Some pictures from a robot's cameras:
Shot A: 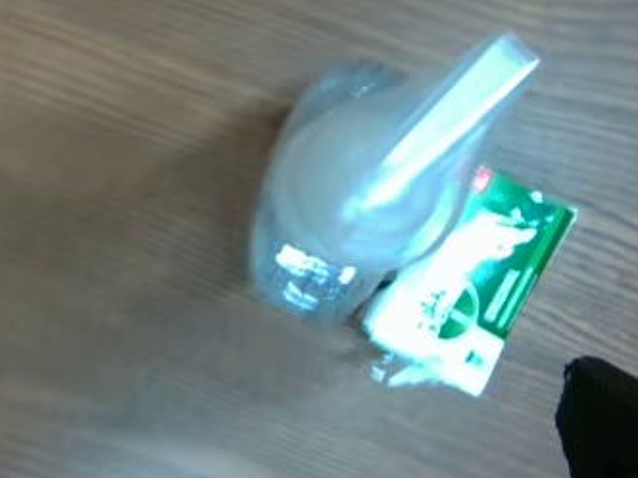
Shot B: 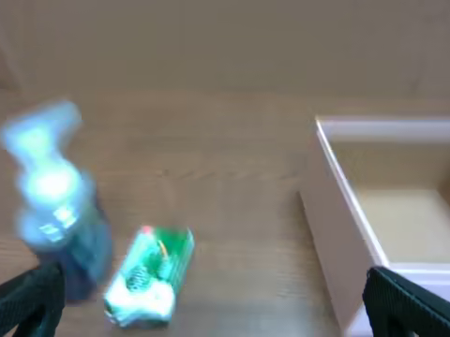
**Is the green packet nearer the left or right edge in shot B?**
Left

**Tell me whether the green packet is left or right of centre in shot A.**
Right

